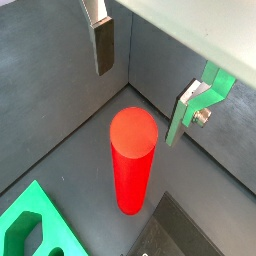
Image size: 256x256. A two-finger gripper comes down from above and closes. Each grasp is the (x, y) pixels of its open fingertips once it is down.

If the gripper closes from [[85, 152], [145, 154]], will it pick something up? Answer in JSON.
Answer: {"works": false, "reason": "finger_hits_object"}

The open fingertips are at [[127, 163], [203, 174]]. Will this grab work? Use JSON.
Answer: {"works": false, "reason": "finger_hits_object"}

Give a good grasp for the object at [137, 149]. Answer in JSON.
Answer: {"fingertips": [[103, 147], [163, 154]]}

